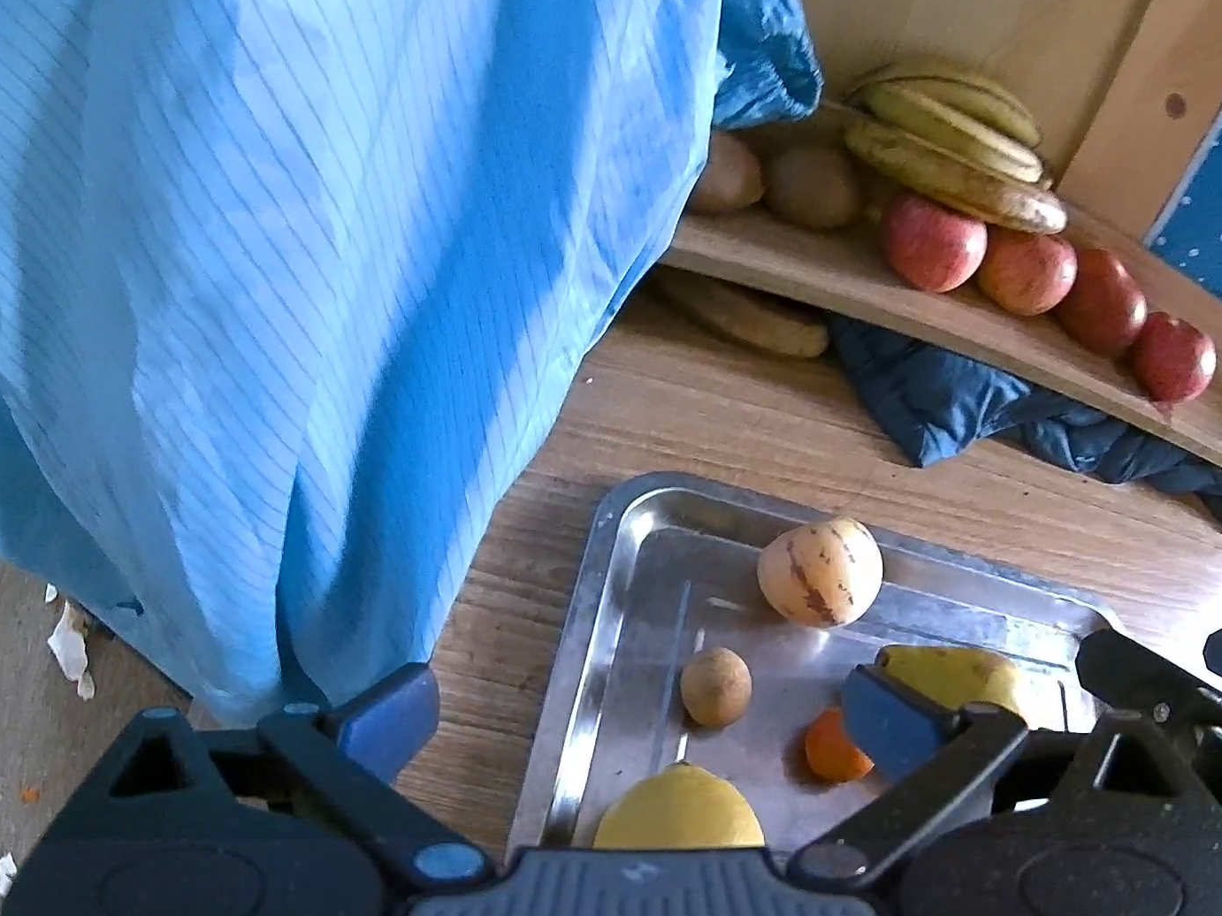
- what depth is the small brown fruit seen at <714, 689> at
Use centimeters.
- About 21.3 cm.
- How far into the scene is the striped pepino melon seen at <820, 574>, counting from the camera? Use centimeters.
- About 22.1 cm.
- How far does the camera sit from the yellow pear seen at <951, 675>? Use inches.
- About 8.1 in.
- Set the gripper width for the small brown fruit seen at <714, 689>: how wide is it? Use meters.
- About 0.025 m.
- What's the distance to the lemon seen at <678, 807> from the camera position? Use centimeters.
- About 16.1 cm.
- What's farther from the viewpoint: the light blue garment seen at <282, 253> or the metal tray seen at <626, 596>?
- The metal tray.
